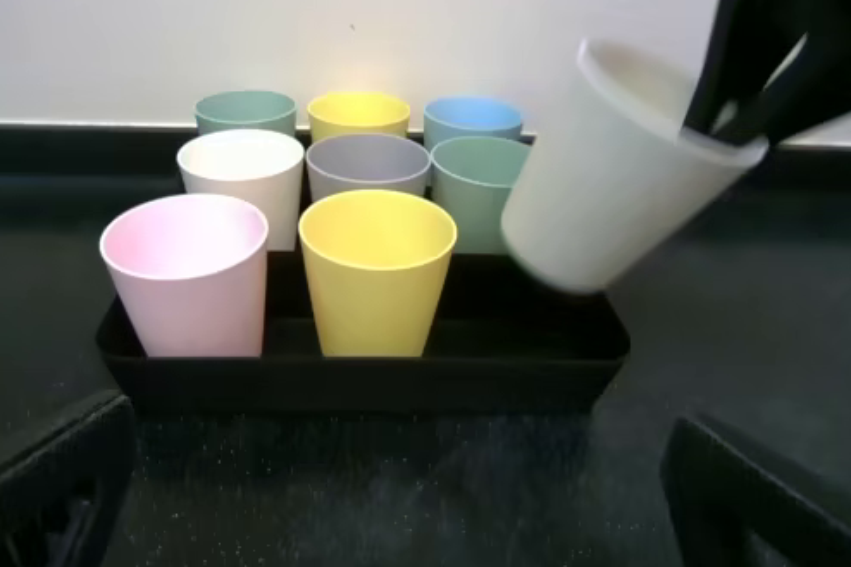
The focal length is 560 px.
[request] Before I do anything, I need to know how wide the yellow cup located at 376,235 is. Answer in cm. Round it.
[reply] Around 6 cm.
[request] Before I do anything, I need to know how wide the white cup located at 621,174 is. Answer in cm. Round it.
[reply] Around 6 cm.
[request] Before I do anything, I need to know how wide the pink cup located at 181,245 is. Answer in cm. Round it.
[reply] Around 7 cm.
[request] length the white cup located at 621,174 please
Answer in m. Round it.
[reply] Around 0.10 m.
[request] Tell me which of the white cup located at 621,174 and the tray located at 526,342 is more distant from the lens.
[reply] The tray.
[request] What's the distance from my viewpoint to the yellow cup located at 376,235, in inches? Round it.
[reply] Around 12 in.
